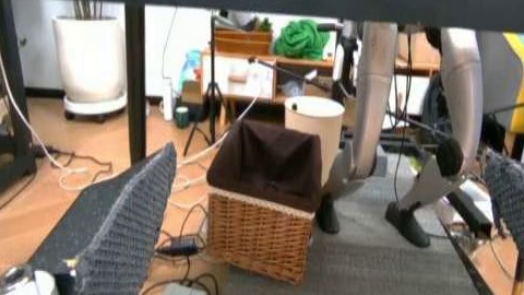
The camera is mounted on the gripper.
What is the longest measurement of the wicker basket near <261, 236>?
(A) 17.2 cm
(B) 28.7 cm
B

